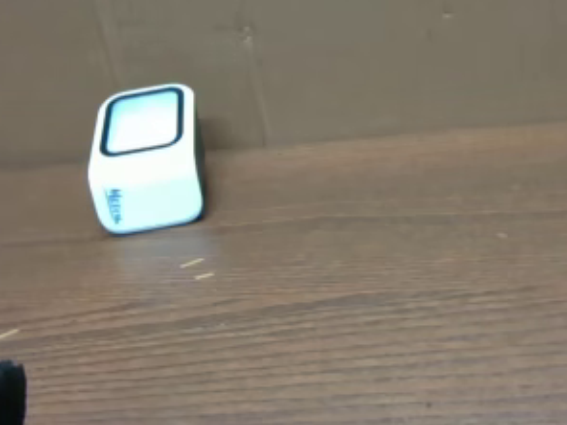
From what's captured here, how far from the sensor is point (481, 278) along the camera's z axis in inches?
15.83

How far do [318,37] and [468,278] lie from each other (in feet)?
0.97

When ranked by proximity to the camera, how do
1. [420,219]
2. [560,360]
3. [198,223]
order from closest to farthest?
1. [560,360]
2. [420,219]
3. [198,223]

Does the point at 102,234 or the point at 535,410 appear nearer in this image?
the point at 535,410

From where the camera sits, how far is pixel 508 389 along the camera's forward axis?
0.32 m

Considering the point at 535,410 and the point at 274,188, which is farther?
the point at 274,188

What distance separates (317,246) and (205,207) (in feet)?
0.43

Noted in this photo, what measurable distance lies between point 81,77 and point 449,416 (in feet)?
1.71

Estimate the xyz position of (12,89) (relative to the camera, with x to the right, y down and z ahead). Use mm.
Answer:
(-297, -137, 690)

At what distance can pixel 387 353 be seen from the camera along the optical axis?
0.36 metres

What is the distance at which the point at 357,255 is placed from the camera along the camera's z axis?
0.45 meters

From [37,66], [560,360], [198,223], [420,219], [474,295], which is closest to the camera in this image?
[560,360]

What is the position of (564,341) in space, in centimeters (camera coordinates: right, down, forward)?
(15.7, 7.2, 34.3)

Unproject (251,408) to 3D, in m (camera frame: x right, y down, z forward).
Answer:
(-0.016, 0.106, 0.346)

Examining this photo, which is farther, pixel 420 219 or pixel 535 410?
pixel 420 219

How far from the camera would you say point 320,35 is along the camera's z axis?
589 millimetres

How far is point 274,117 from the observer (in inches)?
25.30

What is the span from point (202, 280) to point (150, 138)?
0.15 m

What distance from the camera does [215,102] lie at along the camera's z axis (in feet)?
2.12

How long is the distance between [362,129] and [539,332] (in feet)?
1.06

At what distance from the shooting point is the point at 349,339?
1.239 feet

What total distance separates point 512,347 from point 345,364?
0.309ft

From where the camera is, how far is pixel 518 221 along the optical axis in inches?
17.72
